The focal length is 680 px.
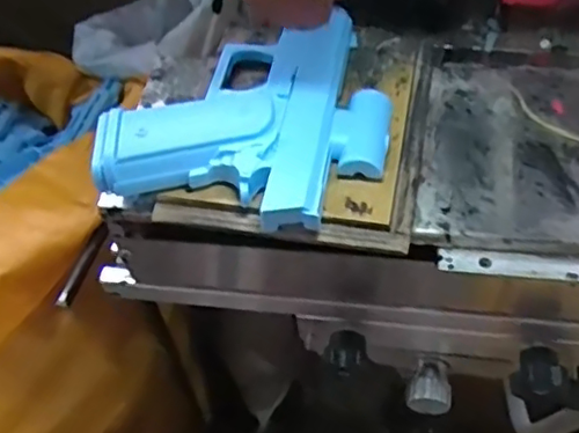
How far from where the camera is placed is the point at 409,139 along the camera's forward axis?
1.050 feet

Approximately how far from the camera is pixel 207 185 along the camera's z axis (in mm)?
304

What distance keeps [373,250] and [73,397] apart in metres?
0.390

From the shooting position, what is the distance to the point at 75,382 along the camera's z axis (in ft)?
1.898

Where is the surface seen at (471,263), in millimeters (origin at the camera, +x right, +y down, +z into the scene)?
(80, 21, 300)

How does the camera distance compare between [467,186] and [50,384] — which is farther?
[50,384]

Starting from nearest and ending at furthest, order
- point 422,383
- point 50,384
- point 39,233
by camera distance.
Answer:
point 422,383, point 39,233, point 50,384

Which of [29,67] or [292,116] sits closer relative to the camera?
[292,116]

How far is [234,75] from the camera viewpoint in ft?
1.131

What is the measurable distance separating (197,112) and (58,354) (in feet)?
1.067

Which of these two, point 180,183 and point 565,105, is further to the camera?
point 565,105

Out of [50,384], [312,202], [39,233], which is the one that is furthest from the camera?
[50,384]

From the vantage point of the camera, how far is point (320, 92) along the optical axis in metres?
0.312

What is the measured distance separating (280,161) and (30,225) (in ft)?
0.876

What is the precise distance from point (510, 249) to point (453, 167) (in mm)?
48

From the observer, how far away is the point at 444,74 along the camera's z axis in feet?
1.168

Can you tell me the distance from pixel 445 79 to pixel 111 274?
0.207 meters

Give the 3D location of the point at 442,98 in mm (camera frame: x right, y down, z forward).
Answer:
(78, -60, 346)

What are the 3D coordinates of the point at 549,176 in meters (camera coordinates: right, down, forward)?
(0.119, -0.018, 0.311)

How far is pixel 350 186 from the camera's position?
0.981ft

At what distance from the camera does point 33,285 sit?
488 millimetres

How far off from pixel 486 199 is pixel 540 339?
9.5 centimetres

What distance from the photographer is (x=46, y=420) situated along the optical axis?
1.855 feet
